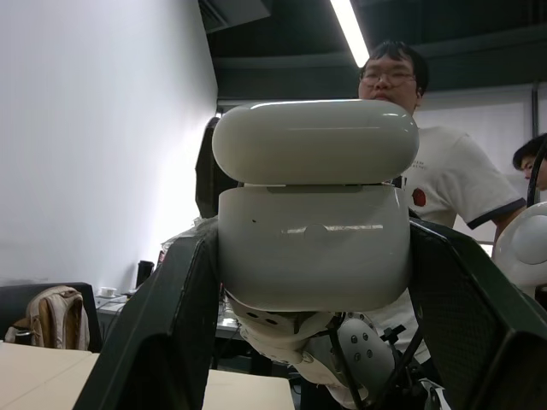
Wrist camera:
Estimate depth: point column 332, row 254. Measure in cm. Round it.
9 cm
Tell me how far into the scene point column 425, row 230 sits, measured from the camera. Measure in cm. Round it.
9 cm
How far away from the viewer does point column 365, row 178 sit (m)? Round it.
0.09 m
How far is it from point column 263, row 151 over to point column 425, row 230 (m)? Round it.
0.05 m
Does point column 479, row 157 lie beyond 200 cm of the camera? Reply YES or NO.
NO
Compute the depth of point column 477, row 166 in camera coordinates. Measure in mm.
876 mm
